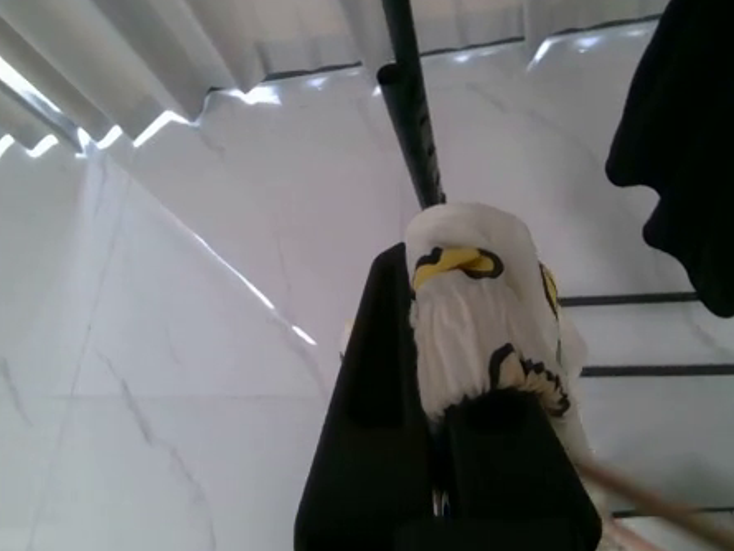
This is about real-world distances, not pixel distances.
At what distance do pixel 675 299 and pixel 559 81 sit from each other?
61.8 centimetres

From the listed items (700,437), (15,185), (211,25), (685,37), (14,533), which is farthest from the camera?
(15,185)

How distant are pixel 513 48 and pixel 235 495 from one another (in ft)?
4.147

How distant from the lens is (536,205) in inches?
47.48

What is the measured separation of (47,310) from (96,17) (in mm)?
749

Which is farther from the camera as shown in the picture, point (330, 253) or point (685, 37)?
point (330, 253)

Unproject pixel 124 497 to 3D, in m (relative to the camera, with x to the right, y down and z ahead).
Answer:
(-0.519, 0.476, 1.140)

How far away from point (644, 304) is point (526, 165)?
0.412m

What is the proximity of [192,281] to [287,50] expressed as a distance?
68.4 cm

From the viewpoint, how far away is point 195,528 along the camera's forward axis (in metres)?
1.081

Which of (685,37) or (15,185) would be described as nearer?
(685,37)

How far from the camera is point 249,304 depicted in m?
1.282

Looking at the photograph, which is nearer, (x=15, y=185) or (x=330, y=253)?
(x=330, y=253)

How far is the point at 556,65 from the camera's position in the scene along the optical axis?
1349 millimetres

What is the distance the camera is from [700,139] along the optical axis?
0.559 meters

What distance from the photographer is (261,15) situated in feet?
4.440

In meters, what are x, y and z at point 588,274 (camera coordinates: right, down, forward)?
(0.462, -0.002, 1.113)

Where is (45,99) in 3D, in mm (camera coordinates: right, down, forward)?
(-888, -486, 1463)

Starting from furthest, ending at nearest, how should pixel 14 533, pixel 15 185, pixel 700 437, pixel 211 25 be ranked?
pixel 15 185, pixel 211 25, pixel 14 533, pixel 700 437

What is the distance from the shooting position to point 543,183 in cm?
122.4

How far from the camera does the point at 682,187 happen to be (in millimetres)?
623

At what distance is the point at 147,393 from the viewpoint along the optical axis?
1.241m

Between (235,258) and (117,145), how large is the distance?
23.15 inches
